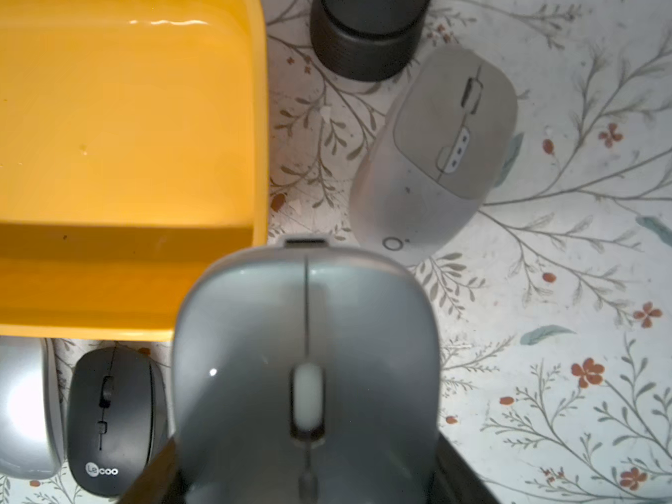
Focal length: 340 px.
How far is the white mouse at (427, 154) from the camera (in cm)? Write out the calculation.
Real size ~ 6.1 cm
Edge pixels: (381, 130), (490, 187)
Apparent size = sqrt((490 - 381)**2 + (187 - 130)**2) = 123 px
Distance from the camera = focal length * real size / apparent size = 340 * 6.1 / 123 = 16.9 cm
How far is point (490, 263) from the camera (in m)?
0.207
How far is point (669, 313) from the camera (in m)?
0.206
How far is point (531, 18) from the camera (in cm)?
18.5
